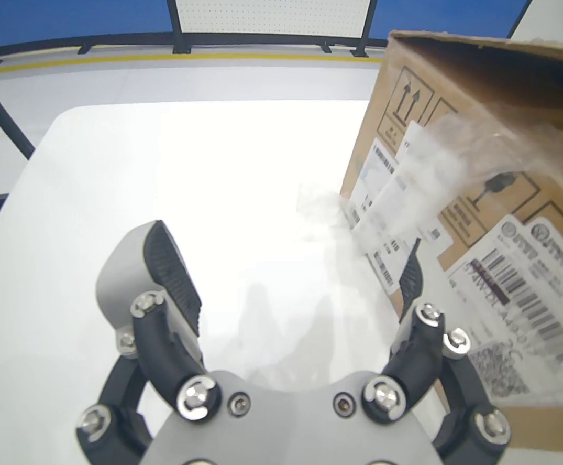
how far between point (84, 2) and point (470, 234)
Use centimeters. approximately 253 cm
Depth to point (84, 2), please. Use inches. approximately 61 in
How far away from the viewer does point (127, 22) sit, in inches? approximately 67 in
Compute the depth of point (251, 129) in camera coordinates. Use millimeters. approximately 357 mm
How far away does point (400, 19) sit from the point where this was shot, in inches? approximately 74 in
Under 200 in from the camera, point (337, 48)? yes
